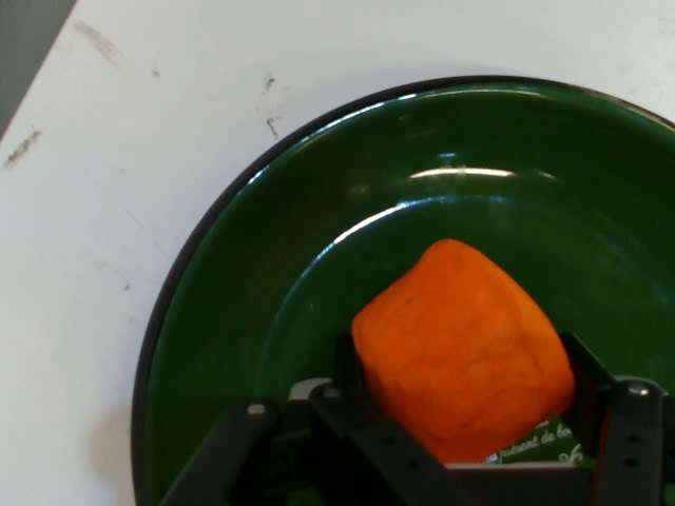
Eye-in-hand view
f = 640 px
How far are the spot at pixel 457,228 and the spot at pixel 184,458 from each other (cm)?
approx. 12.2 centimetres
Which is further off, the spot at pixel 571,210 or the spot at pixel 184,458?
the spot at pixel 571,210
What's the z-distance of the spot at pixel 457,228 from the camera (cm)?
approx. 23.5 centimetres
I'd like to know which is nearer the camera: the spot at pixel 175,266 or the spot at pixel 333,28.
the spot at pixel 175,266
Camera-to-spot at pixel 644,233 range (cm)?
approx. 23.0 centimetres
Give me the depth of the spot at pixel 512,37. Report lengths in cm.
approx. 26.3 centimetres
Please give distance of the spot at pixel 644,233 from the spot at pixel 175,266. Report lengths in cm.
approx. 16.4 centimetres
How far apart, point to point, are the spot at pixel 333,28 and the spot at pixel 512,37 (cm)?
approx. 7.3 centimetres
